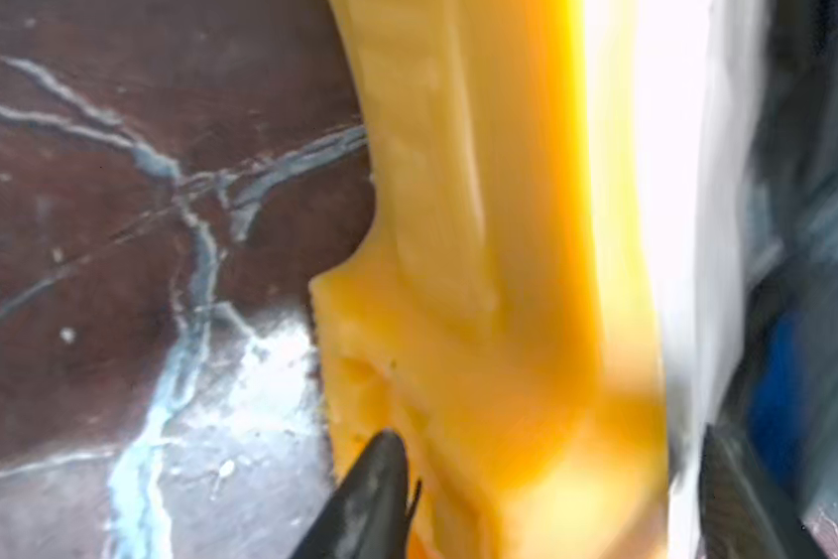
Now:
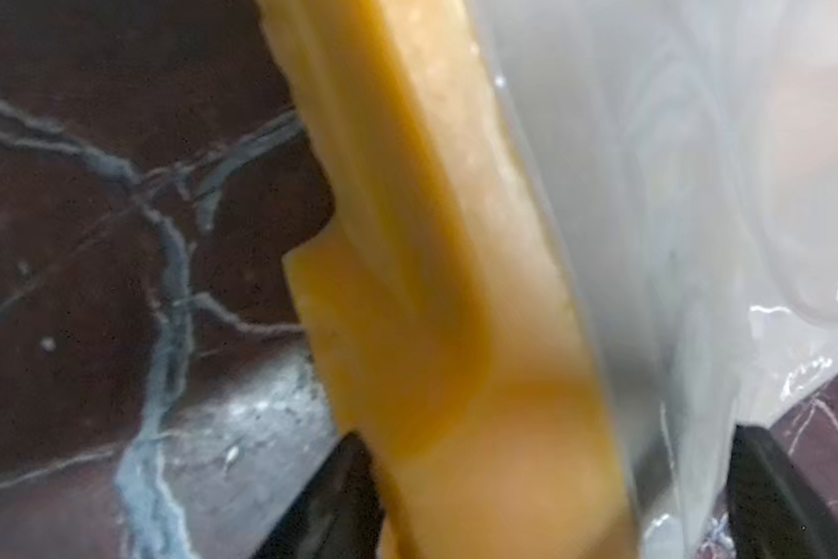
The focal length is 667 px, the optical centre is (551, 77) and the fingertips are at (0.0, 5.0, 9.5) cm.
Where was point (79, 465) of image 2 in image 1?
[77, 462]
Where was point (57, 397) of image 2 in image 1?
[66, 391]
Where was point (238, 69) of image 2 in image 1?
[295, 86]
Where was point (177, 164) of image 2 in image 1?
[221, 171]
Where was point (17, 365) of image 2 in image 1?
[33, 353]
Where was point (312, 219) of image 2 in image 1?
[343, 244]
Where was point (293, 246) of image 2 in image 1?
[322, 269]
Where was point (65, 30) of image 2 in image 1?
[139, 25]
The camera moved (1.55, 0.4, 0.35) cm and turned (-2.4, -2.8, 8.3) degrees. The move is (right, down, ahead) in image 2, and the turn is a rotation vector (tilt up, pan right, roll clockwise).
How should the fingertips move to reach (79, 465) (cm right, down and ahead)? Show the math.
Same point in image 1: (77, 462)
Lens distortion: small
With the camera's turn undone = (77, 462) rotated by (2.4, 2.8, -8.3) degrees = (189, 473)
Disparity in x = 189 - 79 = 110 px
Pixels from centre = 189 - 551 = -362 px
Depth = (focal length * move right - pixels from centre * move ahead) / disparity = (667 * 1.55 - (-362) * 0.35) / 110 = (1033.85 - (-126.7)) / 110 = 1160.55 / 110 = 10.6 cm
Right of the camera: about -7.6 cm
Down from the camera: about 5.8 cm
Offset = (right, down, depth) - fingertips = (-7.6, 5.8, 10.6) - (0.0, 5.0, 9.5) = (-7.6, 0.8, 1.1) cm
Would closing now pinch that exact spot? no
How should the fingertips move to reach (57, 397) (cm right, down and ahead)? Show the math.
Same point in image 1: (66, 391)
Lens distortion: small
With the camera's turn undone = (66, 391) rotated by (2.4, 2.8, -8.3) degrees = (168, 409)
Disparity in x = 168 - 57 = 111 px
Pixels from centre = 168 - 551 = -383 px
Depth = (focal length * move right - pixels from centre * move ahead) / disparity = (667 * 1.55 - (-383) * 0.35) / 111 = (1033.85 - (-134.05)) / 111 = 1167.9 / 111 = 10.5 cm
Right of the camera: about -7.8 cm
Down from the camera: about 4.7 cm
Offset = (right, down, depth) - fingertips = (-7.8, 4.7, 10.5) - (0.0, 5.0, 9.5) = (-7.8, -0.3, 1.0) cm
Would closing now pinch that exact spot? no
